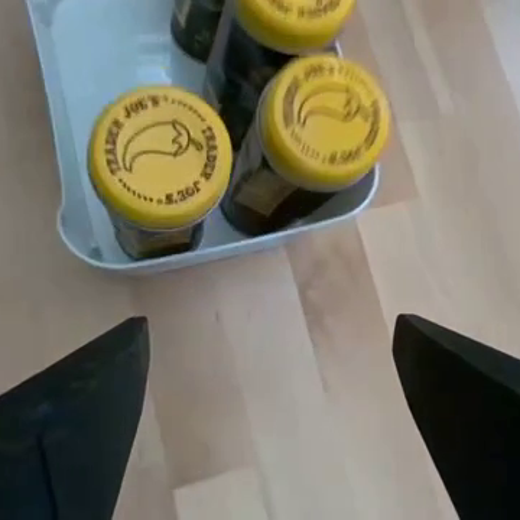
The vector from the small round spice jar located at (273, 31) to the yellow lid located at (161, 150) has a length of 65 mm.
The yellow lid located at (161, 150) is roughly 48 mm across.
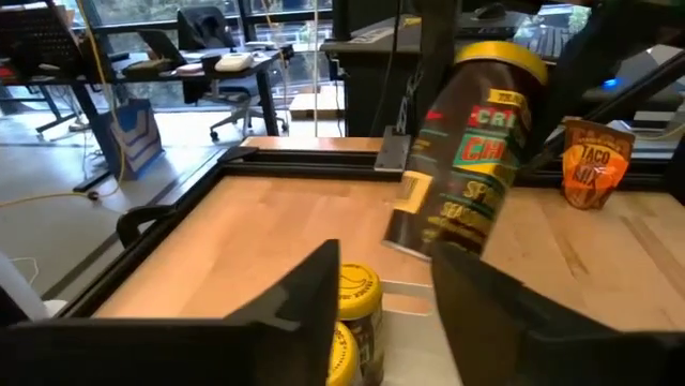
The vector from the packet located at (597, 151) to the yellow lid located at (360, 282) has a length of 394 mm.
